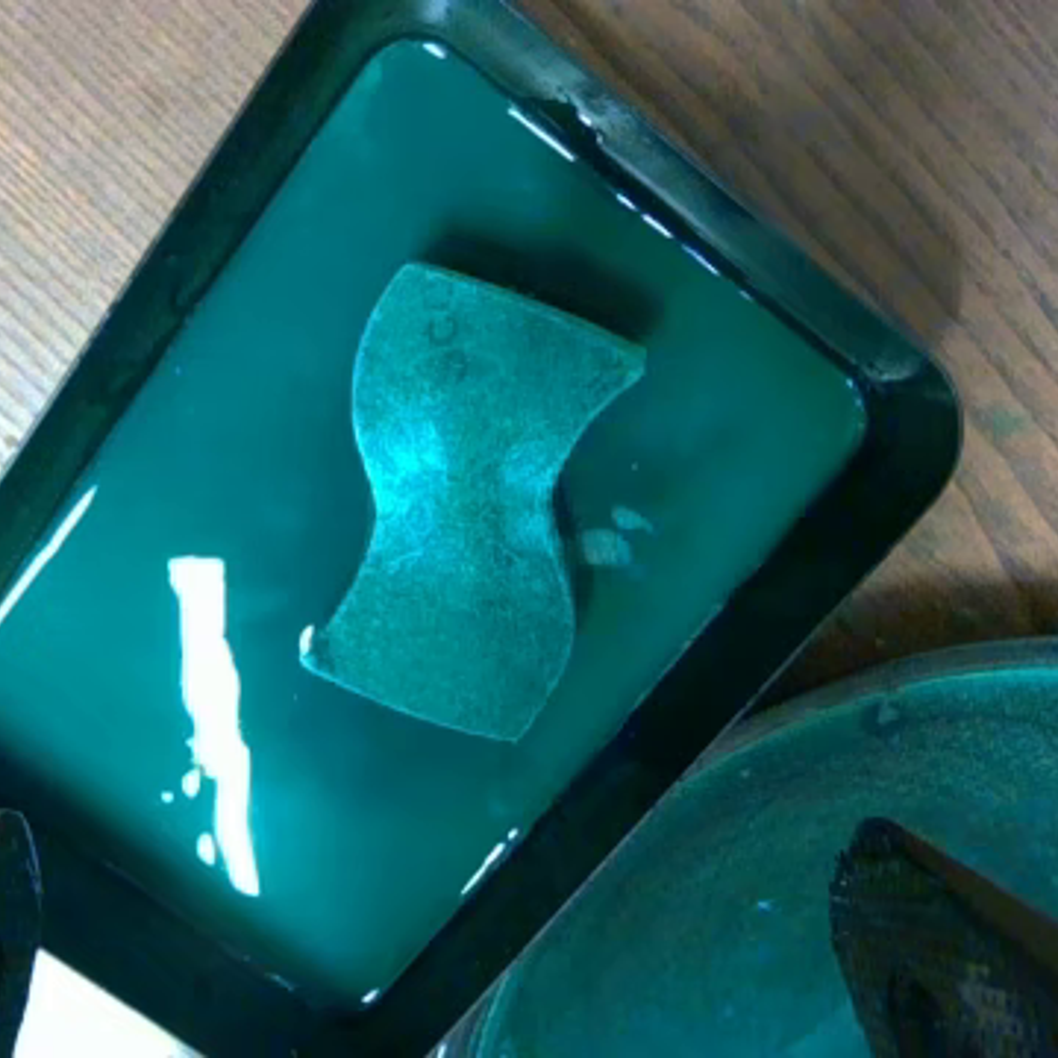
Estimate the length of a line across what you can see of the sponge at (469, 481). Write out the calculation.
Real span ≈ 12.7 cm
Endpoints: (410, 712), (518, 293)
Span in pixels = √((518 - 410)² + (712 - 293)²) = 433 px
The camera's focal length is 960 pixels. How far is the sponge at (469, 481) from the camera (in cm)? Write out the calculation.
Distance from the camera = focal length · real span / span in pixels = 960 · 12.7 / 433 = 28.2 cm
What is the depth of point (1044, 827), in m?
0.29
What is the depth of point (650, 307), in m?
0.26
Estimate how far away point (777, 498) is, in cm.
27.4
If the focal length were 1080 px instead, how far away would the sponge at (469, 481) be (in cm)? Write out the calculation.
Distance from the camera = focal length · real span / span in pixels = 1080 · 12.7 / 433 = 31.7 cm
